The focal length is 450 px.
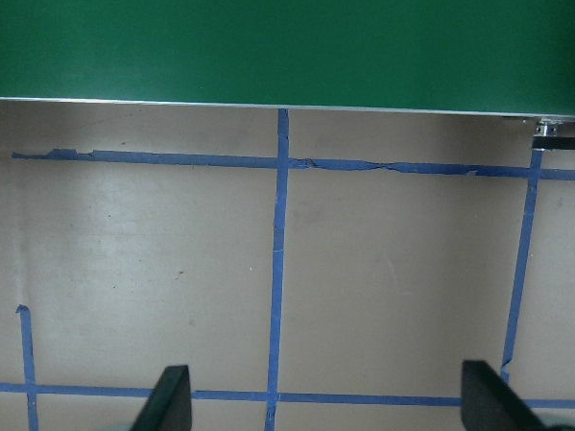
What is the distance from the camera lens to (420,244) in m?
0.433

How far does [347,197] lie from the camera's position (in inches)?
16.69

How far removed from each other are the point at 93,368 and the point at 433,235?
1.200ft

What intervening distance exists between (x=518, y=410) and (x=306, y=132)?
1.073 ft

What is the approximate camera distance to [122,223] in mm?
428

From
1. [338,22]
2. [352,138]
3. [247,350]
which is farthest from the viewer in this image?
[247,350]

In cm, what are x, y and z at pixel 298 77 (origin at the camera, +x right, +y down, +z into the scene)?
(0.8, -10.3, 33.1)

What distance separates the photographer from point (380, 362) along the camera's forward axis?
45.7 cm

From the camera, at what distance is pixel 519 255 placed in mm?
436

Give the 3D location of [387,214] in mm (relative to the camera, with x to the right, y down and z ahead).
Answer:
(96, -1, 427)

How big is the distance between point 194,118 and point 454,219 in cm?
26.3

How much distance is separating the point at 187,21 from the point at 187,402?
275 millimetres

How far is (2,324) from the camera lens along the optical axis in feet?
1.468

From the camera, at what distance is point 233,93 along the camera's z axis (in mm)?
333

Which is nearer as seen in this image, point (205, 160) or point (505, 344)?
point (205, 160)

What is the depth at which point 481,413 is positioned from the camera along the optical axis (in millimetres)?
130

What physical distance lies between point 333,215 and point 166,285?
177 millimetres

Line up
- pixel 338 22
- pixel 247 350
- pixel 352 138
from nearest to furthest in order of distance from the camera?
pixel 338 22, pixel 352 138, pixel 247 350

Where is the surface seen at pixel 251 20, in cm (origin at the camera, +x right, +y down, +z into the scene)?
(-2.6, -14.3, 32.6)

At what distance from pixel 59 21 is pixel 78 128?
4.22 inches

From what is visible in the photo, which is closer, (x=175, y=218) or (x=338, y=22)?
(x=338, y=22)

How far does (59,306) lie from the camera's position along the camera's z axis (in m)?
0.444

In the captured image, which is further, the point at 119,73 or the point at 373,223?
the point at 373,223
